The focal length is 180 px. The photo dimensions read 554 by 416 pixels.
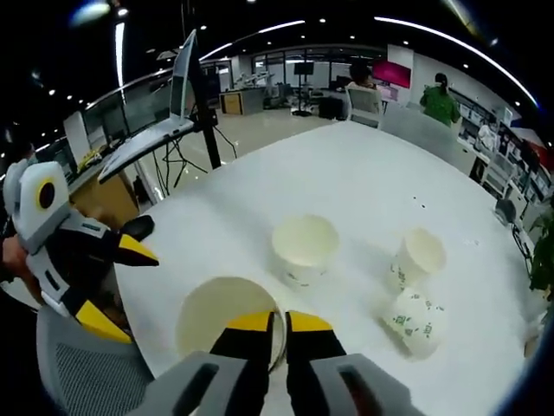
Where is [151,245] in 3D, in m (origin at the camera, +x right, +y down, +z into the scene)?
(-0.250, 0.049, 0.294)

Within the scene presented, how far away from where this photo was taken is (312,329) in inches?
3.22

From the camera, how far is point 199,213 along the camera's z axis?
35.3 centimetres

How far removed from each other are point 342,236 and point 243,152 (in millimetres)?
2195

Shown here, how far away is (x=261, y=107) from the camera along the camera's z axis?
3.989 metres

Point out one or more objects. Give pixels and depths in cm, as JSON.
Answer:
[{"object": "stand", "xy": [156, 139], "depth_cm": 31.5}]

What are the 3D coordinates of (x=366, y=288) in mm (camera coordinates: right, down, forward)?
(127, 96, 225)

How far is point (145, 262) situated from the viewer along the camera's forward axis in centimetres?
14.6

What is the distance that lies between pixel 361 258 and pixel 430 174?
1.734 feet

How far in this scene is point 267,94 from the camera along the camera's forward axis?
4045mm

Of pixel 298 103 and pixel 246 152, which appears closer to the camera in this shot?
pixel 246 152

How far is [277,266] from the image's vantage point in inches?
10.27

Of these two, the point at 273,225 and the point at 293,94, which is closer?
the point at 273,225

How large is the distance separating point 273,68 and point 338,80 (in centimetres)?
231.2

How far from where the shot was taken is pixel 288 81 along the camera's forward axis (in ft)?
13.060

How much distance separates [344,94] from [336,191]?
12.117ft

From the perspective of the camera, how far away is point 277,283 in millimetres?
241
